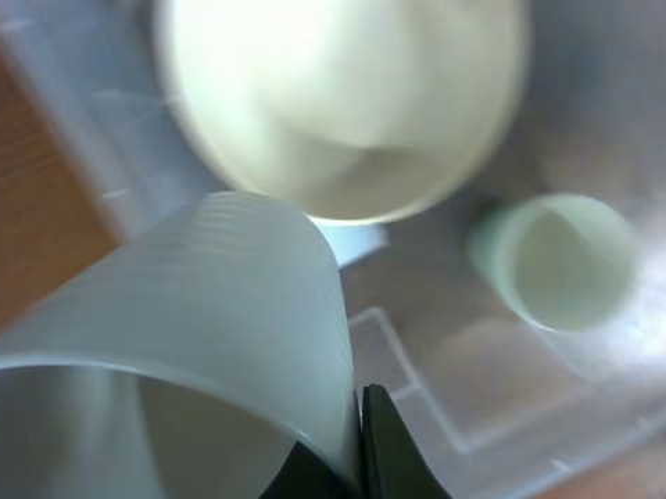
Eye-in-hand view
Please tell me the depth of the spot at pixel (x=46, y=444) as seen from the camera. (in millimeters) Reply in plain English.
The spot at pixel (x=46, y=444) lies at roughly 103 mm from the camera.
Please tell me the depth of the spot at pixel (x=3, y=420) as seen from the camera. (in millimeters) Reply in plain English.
The spot at pixel (x=3, y=420) lies at roughly 96 mm from the camera.
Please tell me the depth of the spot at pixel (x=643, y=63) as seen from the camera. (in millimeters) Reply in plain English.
The spot at pixel (x=643, y=63) lies at roughly 332 mm from the camera.
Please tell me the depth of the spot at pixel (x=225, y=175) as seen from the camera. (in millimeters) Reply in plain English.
The spot at pixel (x=225, y=175) lies at roughly 288 mm from the camera.
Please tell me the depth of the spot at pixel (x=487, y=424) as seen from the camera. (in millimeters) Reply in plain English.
The spot at pixel (x=487, y=424) lies at roughly 372 mm from the camera.
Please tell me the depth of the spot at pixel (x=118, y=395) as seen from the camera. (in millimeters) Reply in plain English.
The spot at pixel (x=118, y=395) lies at roughly 123 mm from the camera.
